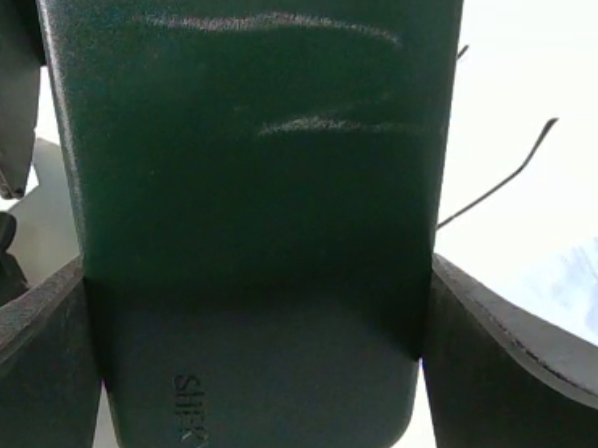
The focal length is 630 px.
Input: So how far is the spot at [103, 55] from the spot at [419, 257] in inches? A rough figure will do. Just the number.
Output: 3
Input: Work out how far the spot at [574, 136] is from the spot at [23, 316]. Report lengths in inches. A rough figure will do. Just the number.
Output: 21
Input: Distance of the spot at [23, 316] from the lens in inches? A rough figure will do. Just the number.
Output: 4
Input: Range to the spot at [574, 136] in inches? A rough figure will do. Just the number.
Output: 21
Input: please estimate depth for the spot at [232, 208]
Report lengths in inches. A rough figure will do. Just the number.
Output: 5
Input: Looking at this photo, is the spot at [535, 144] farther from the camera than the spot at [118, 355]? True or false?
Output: True
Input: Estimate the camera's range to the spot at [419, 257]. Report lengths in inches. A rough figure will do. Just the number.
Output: 5
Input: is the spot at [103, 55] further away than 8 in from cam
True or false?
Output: False
